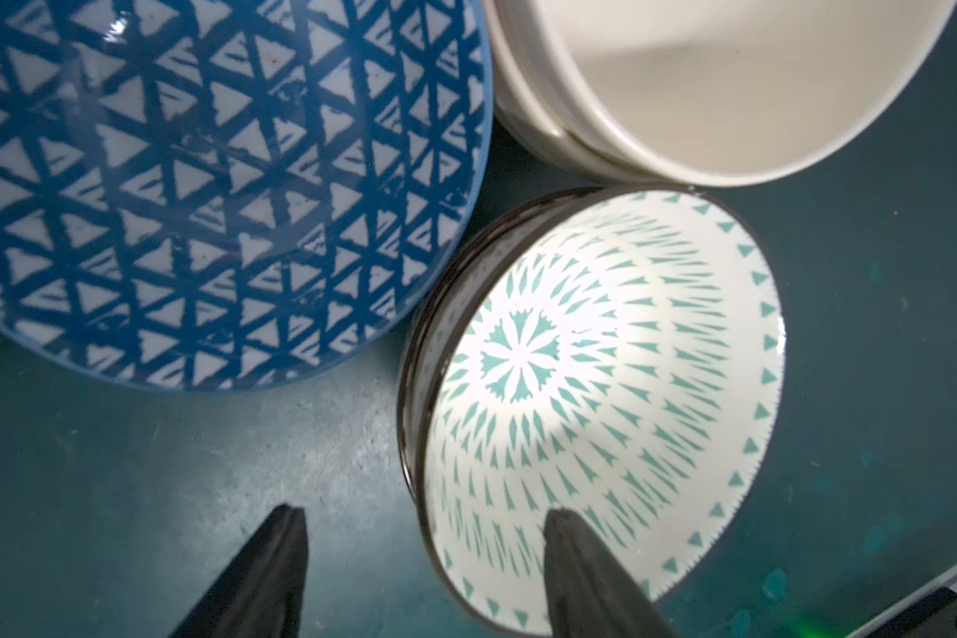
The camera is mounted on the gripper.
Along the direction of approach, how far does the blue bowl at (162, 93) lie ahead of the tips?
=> 0.068 meters.
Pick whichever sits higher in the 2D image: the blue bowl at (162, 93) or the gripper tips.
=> The blue bowl at (162, 93).
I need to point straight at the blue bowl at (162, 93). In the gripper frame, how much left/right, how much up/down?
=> Left by 0.072 meters, then up by 0.075 meters.
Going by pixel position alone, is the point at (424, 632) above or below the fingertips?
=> Below.
